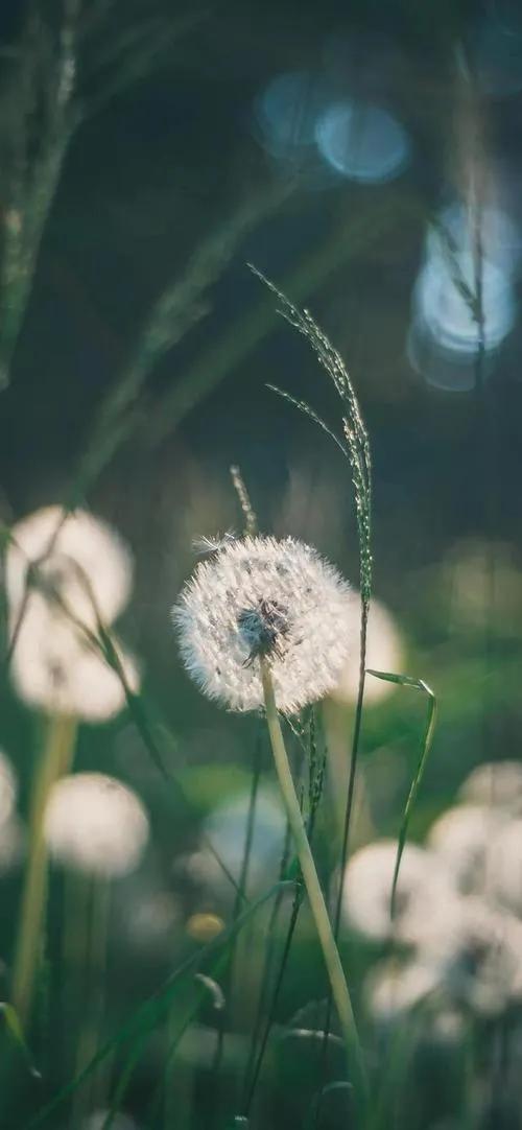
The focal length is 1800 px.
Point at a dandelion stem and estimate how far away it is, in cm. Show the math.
Pixel: (314, 886)
Endpoints: (263, 659), (358, 1097)
Apparent size = √((358 - 263)² + (1097 - 659)²) = 448 px
True size ≈ 10.6 cm
Distance = focal length × true size / apparent size = 1800 × 10.6 / 448 = 42.6 cm
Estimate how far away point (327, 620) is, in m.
0.504
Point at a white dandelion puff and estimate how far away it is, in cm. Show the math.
Pixel: (263, 622)
Endpoints: (173, 616), (347, 628)
Apparent size = √((347 - 173)² + (628 - 616)²) = 174 px
True size ≈ 4.8 cm
Distance = focal length × true size / apparent size = 1800 × 4.8 / 174 = 49.7 cm
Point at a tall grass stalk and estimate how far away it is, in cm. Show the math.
Pixel: (360, 504)
Endpoints: (306, 314), (327, 1046)
Apparent size = √((327 - 306)² + (1046 - 314)²) = 732 px
True size ≈ 17.3 cm
Distance = focal length × true size / apparent size = 1800 × 17.3 / 732 = 42.5 cm
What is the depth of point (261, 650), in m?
0.477
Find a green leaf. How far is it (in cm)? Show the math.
Pixel: (421, 762)
Endpoints: (394, 917), (416, 679)
Apparent size = √((416 - 394)² + (917 - 679)²) = 239 px
True size ≈ 5.8 cm
Distance = focal length × true size / apparent size = 1800 × 5.8 / 239 = 43.7 cm
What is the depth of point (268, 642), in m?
0.480
